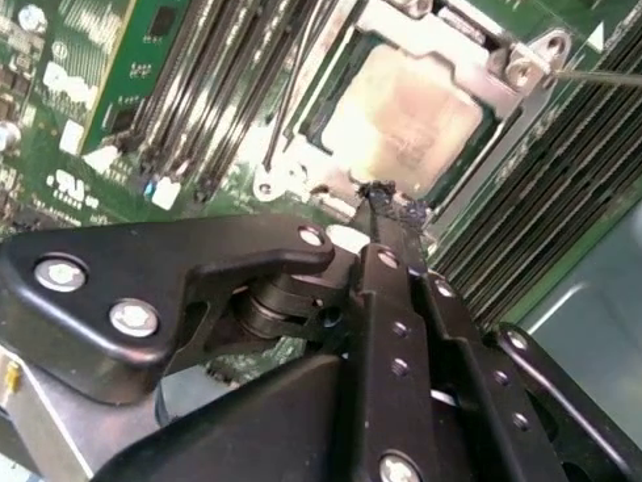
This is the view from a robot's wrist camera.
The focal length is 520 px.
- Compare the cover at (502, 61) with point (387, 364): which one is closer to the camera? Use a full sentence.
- Comparing how far the cover at (502, 61) and point (387, 364) are from the camera, the nearer is point (387, 364).
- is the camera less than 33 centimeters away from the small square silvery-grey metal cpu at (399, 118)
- yes
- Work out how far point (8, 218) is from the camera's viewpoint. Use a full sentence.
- The camera sees point (8, 218) at a depth of 21.2 centimeters.
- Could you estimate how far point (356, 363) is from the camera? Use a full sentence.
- The depth of point (356, 363) is 8.1 centimeters.
